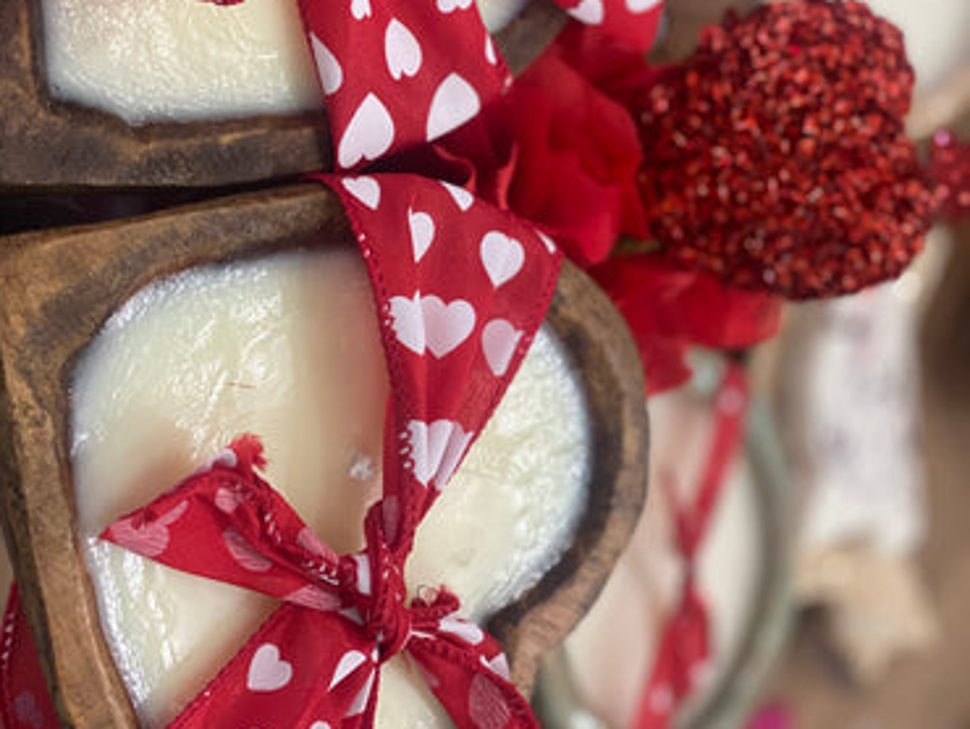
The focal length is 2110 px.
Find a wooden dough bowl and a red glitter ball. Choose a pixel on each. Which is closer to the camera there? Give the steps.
Wooden dough bowl: pixel (35, 468), depth: about 39.7 cm
Red glitter ball: pixel (787, 150), depth: about 47.4 cm
Depths: 39.7 < 47.4
Answer: wooden dough bowl
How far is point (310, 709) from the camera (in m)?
0.423
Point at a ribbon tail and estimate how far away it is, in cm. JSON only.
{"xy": [386, 6], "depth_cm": 44.8}
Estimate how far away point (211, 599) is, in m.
0.425
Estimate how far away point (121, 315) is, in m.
0.415
